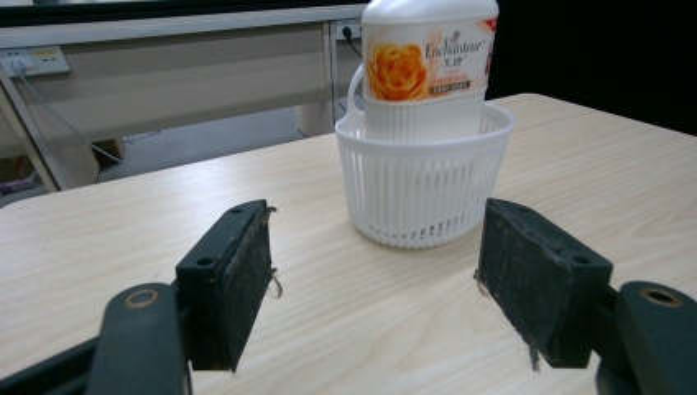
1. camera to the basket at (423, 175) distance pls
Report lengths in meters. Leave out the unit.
0.253
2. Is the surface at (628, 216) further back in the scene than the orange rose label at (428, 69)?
Yes.
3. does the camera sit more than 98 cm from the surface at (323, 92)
Yes.
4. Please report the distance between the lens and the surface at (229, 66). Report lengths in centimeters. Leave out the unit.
150.6
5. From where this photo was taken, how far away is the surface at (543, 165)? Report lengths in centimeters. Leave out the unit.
43.4
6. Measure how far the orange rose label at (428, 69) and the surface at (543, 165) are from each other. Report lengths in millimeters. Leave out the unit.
277
